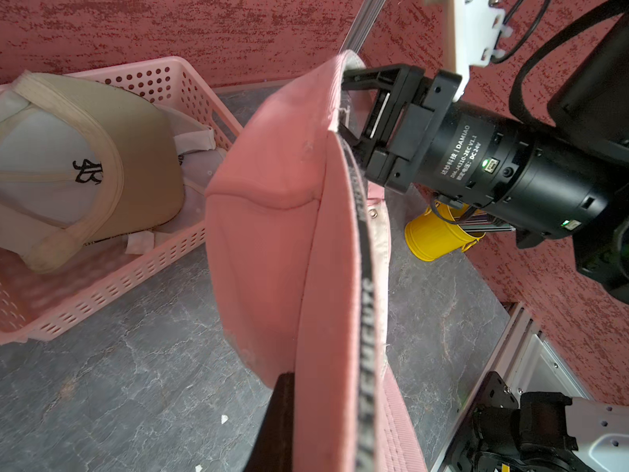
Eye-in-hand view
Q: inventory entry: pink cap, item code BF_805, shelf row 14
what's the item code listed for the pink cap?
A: BF_805
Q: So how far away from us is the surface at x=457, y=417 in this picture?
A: The surface at x=457, y=417 sits about 0.463 meters away.
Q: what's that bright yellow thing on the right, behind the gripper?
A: it looks like a small yellow bucket.
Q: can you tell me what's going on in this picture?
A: a black robot gripper is holding up a pink cap over a grey marbled surface, with a pink basket holding a tan and white cap on the left and a reddish textured backdrop behind.
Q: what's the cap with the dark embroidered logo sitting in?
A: a pink plastic basket
